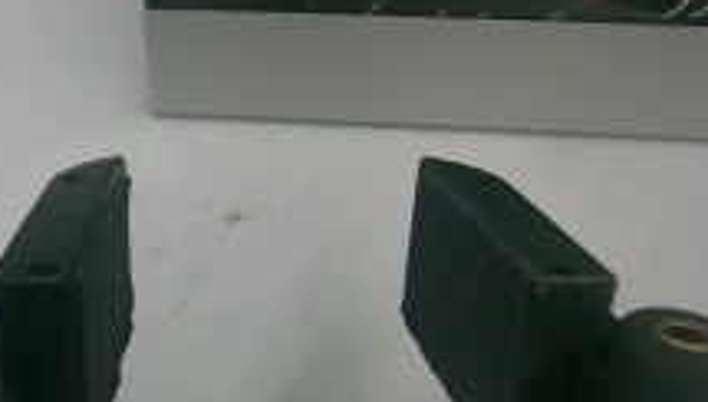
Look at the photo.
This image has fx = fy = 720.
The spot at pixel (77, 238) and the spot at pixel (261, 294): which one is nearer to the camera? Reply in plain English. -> Closer: the spot at pixel (77, 238)
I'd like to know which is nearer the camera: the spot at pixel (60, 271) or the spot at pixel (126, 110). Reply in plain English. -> That would be the spot at pixel (60, 271).
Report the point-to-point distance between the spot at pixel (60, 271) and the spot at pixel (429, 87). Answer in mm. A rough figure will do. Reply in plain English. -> Somewhere around 126 millimetres.
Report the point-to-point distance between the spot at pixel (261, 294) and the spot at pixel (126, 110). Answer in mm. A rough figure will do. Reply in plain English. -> They're about 67 millimetres apart.
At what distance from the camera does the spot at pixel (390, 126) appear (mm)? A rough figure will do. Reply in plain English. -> 191 millimetres, roughly.
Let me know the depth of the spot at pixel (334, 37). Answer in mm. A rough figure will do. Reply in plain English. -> Roughly 174 millimetres from the viewpoint.
